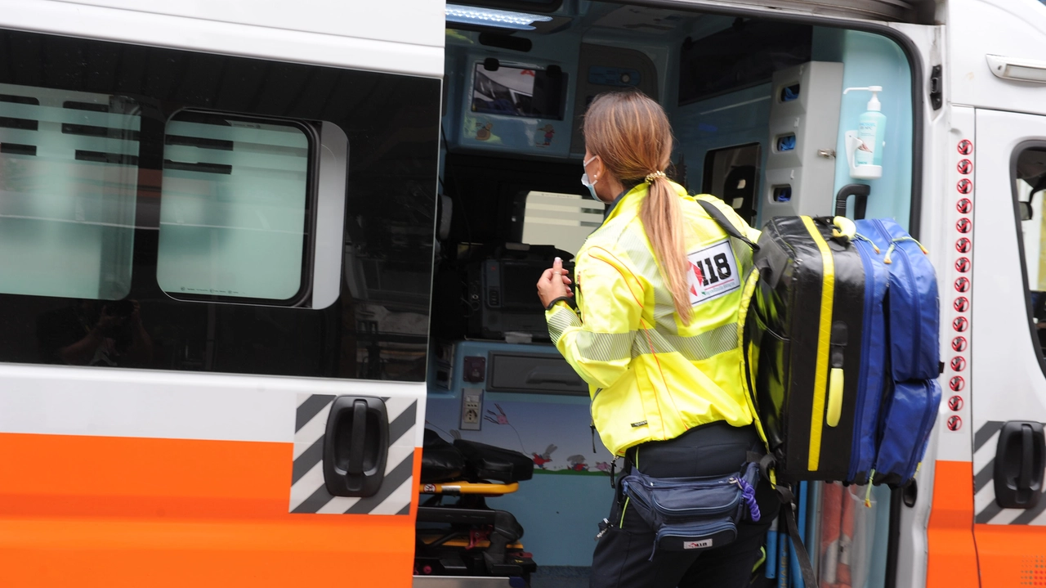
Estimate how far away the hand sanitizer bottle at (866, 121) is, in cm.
270.7
